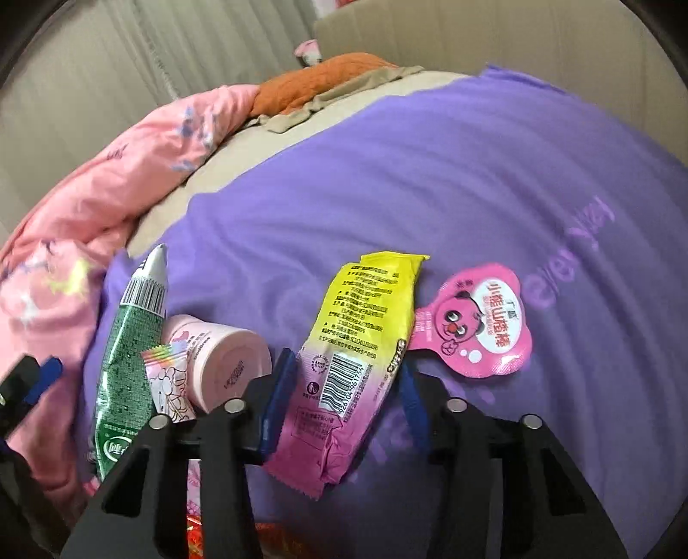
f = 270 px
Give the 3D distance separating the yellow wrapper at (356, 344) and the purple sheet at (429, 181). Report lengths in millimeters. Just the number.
156
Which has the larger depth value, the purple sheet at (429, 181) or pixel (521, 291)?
purple sheet at (429, 181)
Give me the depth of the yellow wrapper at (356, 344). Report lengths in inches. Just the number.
4.3
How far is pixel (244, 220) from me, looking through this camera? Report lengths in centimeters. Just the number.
24.4
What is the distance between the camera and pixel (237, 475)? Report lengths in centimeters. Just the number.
4.8
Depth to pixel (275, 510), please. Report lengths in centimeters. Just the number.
9.2
